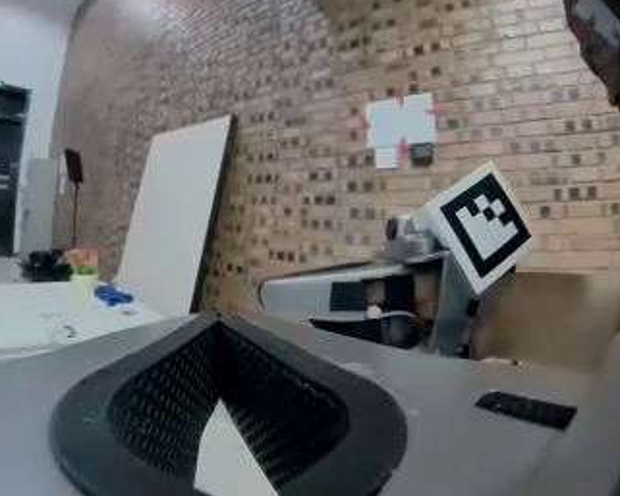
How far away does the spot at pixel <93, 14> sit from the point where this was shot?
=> 9.3 ft
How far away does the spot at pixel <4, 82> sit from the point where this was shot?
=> 8.8 ft
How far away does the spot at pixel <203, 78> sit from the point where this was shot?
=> 5.8 ft
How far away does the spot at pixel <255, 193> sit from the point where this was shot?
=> 5.5 ft
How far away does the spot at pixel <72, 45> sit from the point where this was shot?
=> 10.9 ft
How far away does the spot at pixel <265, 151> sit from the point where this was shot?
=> 5.3 ft
